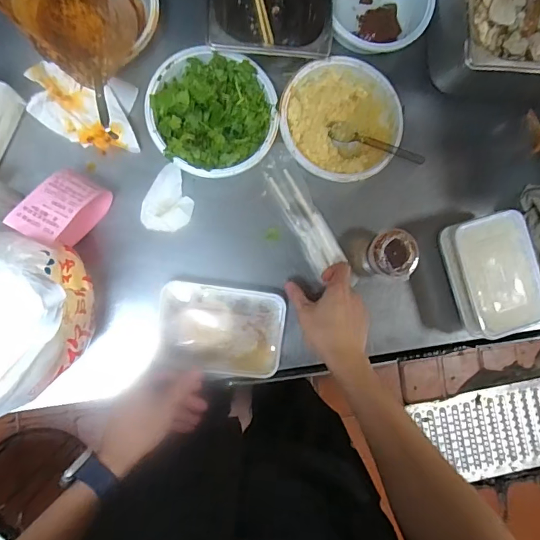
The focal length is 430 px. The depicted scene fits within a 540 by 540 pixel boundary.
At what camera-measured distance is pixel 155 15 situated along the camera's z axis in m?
0.575

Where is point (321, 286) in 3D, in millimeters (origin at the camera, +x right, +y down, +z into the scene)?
(67, 21, 564)

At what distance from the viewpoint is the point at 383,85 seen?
609mm

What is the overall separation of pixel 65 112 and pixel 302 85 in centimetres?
32.0

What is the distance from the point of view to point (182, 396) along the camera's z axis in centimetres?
49.9

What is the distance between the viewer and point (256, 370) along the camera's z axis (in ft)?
1.902

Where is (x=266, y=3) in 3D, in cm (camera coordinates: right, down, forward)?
(-0.5, -39.5, 64.5)

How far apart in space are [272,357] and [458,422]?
1.198 m

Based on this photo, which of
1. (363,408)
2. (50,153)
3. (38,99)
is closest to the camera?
(363,408)

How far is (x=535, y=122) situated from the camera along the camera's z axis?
703mm

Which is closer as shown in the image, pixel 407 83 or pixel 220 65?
pixel 220 65

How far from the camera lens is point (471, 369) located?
148.2cm

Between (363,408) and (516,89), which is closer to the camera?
(363,408)

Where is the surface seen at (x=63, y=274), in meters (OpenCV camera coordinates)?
(-0.232, 0.005, 0.486)

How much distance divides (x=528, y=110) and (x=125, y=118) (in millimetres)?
626

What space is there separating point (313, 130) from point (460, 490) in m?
0.458

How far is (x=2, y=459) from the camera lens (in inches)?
50.18

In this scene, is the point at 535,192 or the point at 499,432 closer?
the point at 535,192

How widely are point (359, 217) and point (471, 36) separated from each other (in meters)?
0.271

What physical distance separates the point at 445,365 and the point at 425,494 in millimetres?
1176

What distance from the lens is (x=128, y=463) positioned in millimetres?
428

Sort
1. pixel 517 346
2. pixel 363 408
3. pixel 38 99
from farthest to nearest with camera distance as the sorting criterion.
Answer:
1. pixel 517 346
2. pixel 38 99
3. pixel 363 408

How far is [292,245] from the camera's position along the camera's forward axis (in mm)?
628
